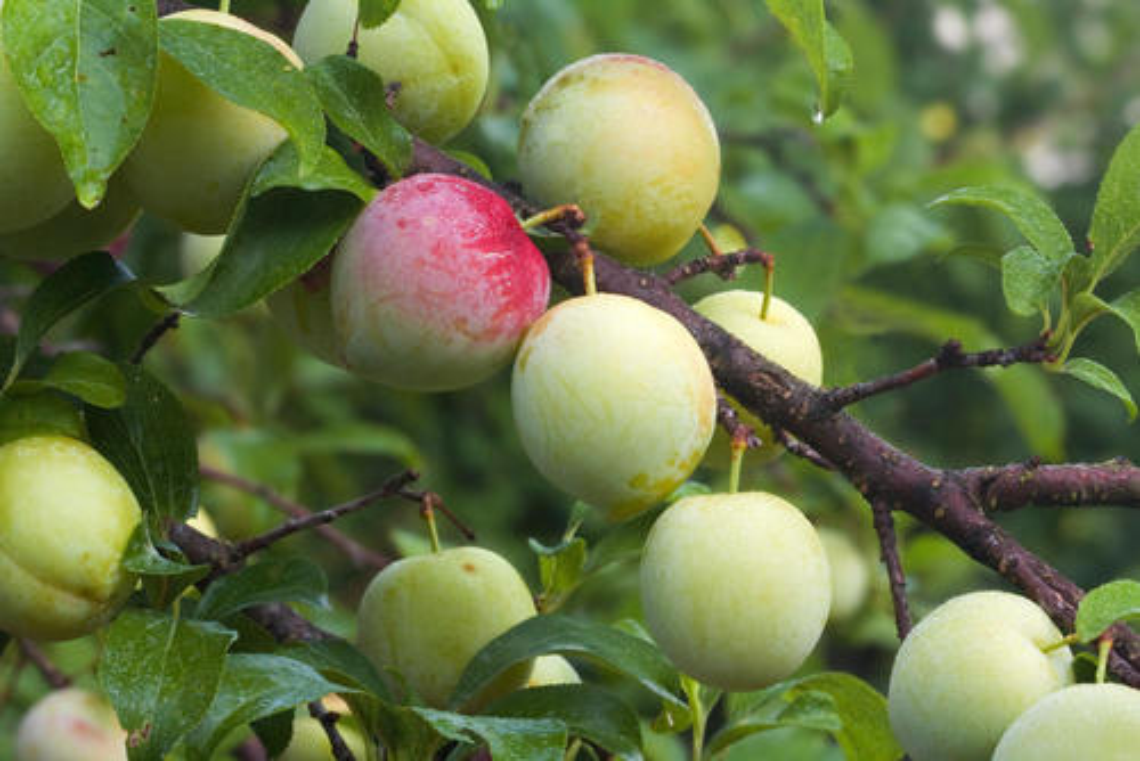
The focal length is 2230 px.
[INFO] the small green fruit at (735,588) grasp width: 3.5 cm
[INFO] the yellow-green plum at (612,402) width across: 3.6 cm
[INFO] the brown branch at (938,365) longest dimension: 4.2 cm
[INFO] the ripening plum with pink blush at (436,285) physical width: 3.8 cm
[INFO] measured distance the green leaf at (568,643) to the yellow-green plum at (612,402): 6.5 cm
